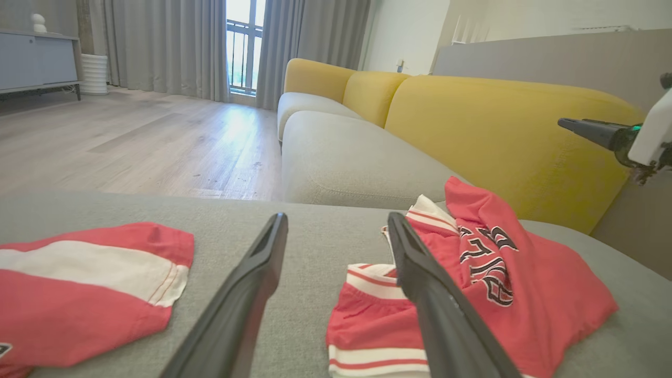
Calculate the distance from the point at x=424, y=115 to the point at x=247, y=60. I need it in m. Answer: Looks like 2.935 m.
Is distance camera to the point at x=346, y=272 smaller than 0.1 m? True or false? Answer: false
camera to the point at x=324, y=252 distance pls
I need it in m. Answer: Depth: 0.283 m.
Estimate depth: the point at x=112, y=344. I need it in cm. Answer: Roughly 15.1 cm from the viewpoint.
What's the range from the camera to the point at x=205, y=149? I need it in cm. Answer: Looks like 160.5 cm.
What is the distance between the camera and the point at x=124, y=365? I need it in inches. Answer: Around 5.9 in.
